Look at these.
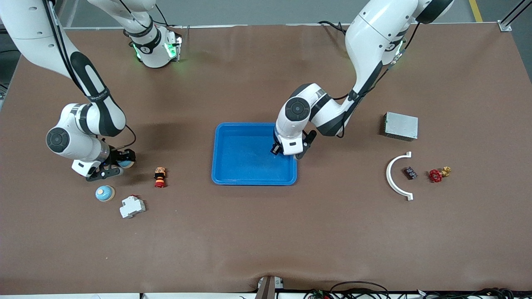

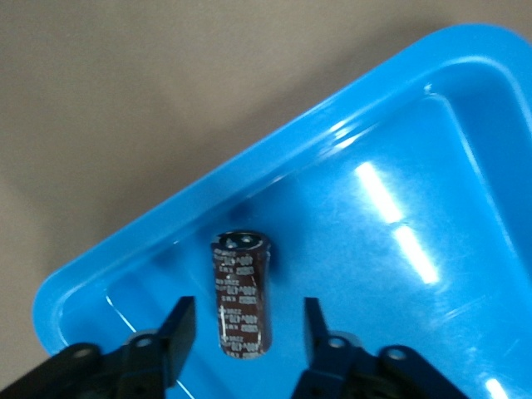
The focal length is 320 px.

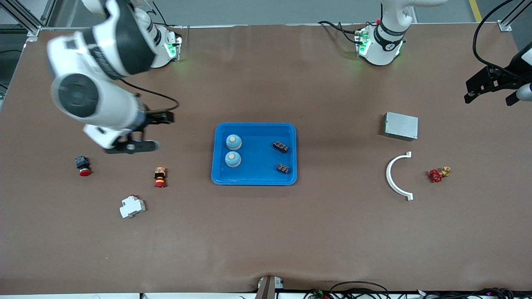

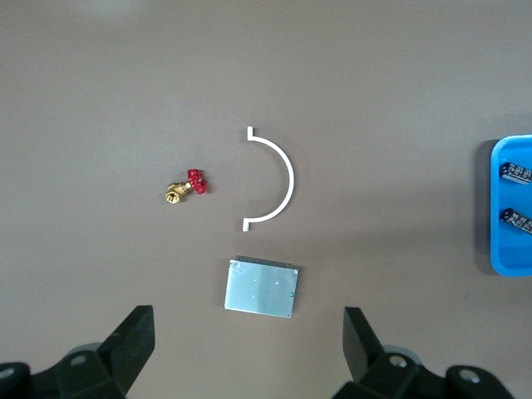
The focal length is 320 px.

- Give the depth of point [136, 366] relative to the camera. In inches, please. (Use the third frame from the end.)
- It's about 3.8 in away.
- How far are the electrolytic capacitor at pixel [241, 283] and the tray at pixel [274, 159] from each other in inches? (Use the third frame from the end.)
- 2.4 in or so.
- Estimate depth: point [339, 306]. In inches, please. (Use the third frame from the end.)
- It's 7.3 in away.
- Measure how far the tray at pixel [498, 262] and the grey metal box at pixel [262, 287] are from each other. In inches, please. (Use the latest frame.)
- Looks like 17.6 in.
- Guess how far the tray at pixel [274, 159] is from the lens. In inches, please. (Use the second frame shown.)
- 5.2 in or so.
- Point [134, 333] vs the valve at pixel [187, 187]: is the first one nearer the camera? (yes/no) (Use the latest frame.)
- Yes
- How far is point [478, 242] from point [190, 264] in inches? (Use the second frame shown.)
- About 6.2 in apart.
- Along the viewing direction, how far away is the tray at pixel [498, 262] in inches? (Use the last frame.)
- Around 23.5 in.
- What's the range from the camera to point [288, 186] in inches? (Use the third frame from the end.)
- I'd estimate 6.5 in.
